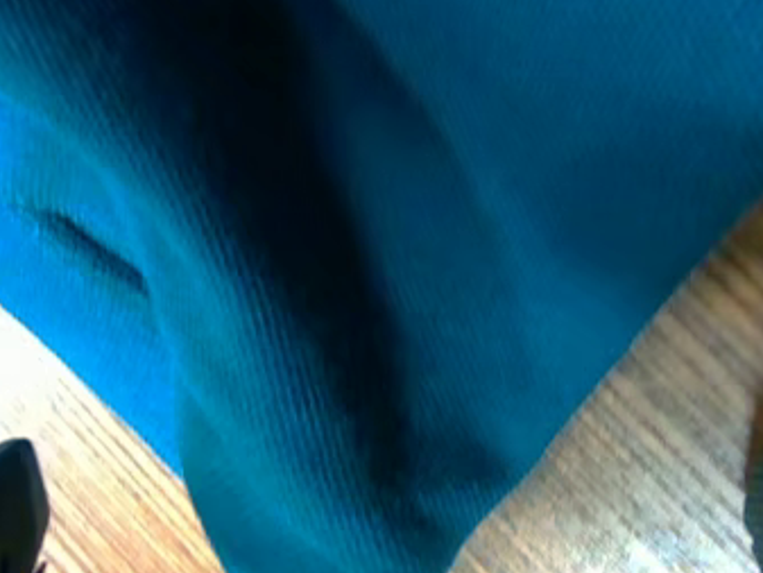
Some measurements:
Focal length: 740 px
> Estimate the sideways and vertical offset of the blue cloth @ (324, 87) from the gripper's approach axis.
left: 1.3 cm, up: 4.3 cm
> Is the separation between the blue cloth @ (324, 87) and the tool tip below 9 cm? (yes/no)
yes
